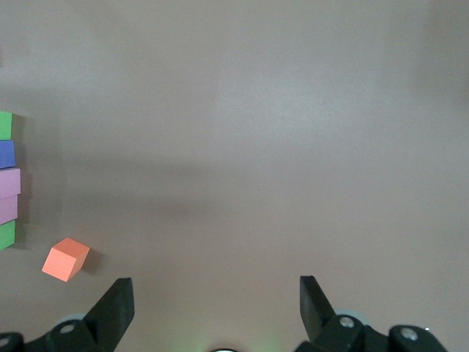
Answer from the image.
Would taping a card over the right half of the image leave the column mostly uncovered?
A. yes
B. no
A
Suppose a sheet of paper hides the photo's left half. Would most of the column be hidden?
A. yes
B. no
A
